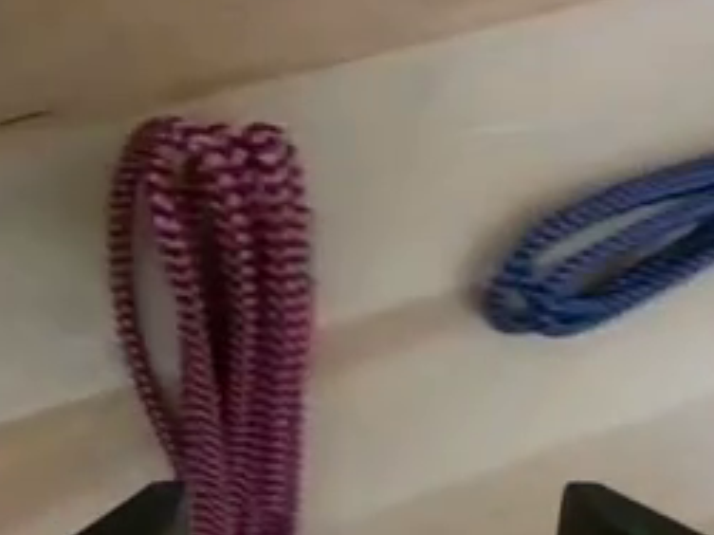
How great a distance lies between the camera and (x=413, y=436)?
17.5 centimetres

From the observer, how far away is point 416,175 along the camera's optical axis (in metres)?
0.15

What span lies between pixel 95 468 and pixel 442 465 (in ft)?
0.22

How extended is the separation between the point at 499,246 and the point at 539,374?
0.105ft

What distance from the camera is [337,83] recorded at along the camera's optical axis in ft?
0.45

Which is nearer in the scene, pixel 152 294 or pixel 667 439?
pixel 152 294

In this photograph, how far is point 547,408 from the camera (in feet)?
0.60

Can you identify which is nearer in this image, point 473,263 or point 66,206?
point 66,206

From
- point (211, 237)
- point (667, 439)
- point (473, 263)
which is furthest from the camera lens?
point (667, 439)

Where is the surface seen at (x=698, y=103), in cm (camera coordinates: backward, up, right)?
(-16.2, 2.7, 5.7)

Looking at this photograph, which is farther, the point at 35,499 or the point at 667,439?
the point at 667,439

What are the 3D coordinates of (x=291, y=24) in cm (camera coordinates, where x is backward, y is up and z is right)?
(-12.9, 3.3, -0.9)

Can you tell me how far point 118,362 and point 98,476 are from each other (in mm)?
23

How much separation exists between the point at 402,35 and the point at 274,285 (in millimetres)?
40

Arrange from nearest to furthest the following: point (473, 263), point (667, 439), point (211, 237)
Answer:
point (211, 237) < point (473, 263) < point (667, 439)

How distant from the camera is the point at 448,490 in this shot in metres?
0.19

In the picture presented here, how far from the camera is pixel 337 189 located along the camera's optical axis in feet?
0.47

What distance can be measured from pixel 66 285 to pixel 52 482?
0.123 feet

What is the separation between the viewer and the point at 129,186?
0.424 feet

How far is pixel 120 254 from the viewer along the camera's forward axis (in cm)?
13.4

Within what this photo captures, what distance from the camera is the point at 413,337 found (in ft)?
0.54

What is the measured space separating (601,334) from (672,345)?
19 millimetres

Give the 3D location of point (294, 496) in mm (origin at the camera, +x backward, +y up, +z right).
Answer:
(-156, -39, -11)
